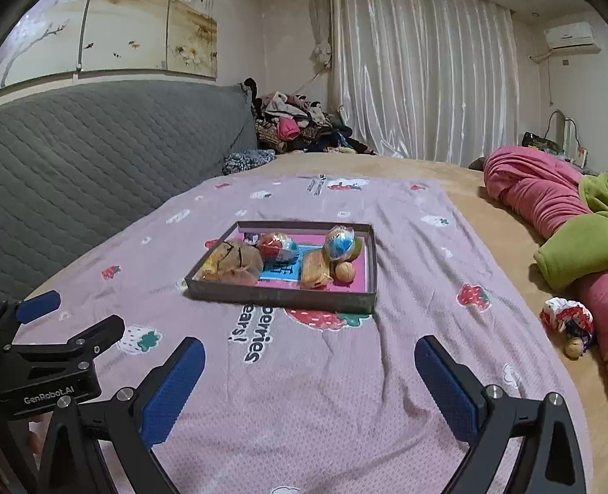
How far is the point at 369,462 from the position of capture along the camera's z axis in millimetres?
153

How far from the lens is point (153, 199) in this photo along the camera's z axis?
87.7 cm

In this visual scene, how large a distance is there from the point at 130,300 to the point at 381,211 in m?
0.592

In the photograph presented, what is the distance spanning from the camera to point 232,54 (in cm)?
168.9

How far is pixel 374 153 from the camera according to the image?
2223 millimetres

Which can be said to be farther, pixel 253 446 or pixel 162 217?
pixel 162 217

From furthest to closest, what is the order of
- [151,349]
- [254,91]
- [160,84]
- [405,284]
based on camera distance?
[254,91]
[160,84]
[405,284]
[151,349]

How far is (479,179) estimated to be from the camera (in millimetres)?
1099

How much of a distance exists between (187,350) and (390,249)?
0.440 m

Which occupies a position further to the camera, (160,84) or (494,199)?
(160,84)

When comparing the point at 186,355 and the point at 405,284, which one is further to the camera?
the point at 405,284

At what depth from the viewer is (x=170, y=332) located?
31.0cm

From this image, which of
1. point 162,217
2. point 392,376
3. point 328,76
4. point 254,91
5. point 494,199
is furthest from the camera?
point 328,76

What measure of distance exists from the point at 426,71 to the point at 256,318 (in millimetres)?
2853

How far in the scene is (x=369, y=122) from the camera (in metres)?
2.273

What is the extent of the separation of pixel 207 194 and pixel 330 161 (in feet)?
2.564

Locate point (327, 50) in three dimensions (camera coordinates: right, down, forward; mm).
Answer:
(230, -2096, 2106)

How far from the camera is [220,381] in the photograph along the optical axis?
24.0 cm

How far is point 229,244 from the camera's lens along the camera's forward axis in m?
0.423

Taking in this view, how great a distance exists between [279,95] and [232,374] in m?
2.228

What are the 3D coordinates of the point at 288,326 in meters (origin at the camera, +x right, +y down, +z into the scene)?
(-0.021, 0.105, 0.325)

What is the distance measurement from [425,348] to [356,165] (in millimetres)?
1271

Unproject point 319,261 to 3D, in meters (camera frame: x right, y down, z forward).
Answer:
(0.025, 0.023, 0.399)
